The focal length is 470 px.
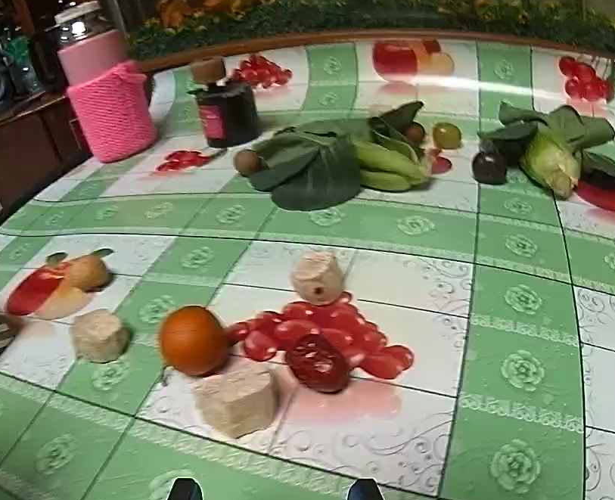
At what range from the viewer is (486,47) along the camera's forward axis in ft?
1.469

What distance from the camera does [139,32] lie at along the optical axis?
1307mm

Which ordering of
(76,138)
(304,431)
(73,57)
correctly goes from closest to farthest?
(304,431) → (73,57) → (76,138)

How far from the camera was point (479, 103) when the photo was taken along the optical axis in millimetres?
461

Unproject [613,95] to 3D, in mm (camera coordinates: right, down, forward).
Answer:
(325, -190, 408)

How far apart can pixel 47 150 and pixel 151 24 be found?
20.38 inches

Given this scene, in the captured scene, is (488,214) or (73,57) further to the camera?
(73,57)

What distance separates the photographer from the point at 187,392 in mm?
198

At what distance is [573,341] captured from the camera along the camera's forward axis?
19.8 centimetres

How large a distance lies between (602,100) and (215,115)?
40.1 centimetres

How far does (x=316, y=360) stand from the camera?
184 millimetres

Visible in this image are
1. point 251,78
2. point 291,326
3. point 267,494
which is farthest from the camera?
point 251,78

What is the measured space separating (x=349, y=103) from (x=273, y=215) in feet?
0.803

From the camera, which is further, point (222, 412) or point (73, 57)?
point (73, 57)

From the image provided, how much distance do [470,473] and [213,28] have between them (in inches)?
52.58

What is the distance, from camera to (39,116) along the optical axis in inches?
49.65

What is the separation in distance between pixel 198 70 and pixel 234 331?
0.296 metres

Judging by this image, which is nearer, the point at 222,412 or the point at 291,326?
the point at 222,412

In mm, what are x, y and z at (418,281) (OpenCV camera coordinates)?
(59, 15, 244)

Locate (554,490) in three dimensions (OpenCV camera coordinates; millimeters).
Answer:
(95, 81, 139)

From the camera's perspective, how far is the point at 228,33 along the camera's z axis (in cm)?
122.1

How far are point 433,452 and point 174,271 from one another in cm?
18.9

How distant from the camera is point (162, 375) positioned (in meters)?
0.209
